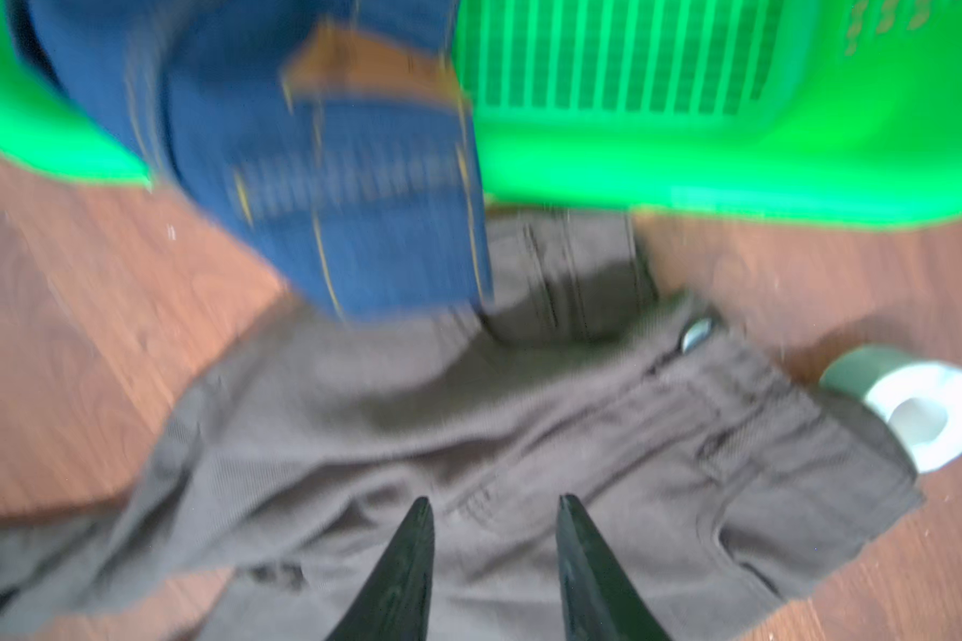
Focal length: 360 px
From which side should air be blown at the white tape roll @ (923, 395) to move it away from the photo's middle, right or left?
left
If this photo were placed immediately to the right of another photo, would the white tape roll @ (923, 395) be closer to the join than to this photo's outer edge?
no
